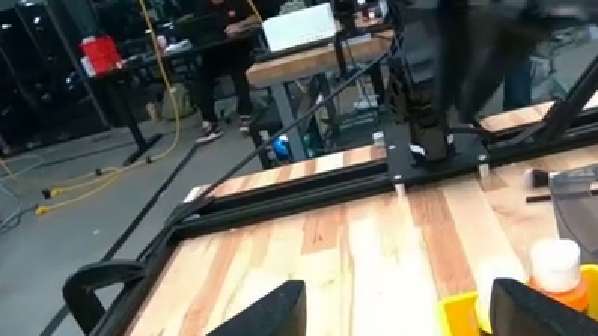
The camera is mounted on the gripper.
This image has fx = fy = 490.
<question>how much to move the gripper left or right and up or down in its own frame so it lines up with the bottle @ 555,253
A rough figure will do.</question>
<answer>100 millimeters right and 59 millimeters down.</answer>
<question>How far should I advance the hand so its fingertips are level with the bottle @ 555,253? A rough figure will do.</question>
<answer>159 millimeters.</answer>
